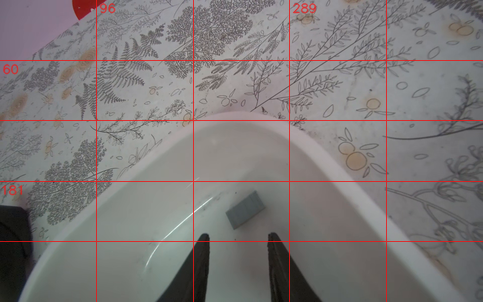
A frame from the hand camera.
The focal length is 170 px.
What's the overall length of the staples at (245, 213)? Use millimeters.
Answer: From one end to the other, the staples at (245, 213) is roughly 28 mm.
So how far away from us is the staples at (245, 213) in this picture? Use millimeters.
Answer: The camera sees the staples at (245, 213) at a depth of 122 mm.
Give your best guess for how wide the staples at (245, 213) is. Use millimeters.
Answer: The estimated width of the staples at (245, 213) is 13 mm.
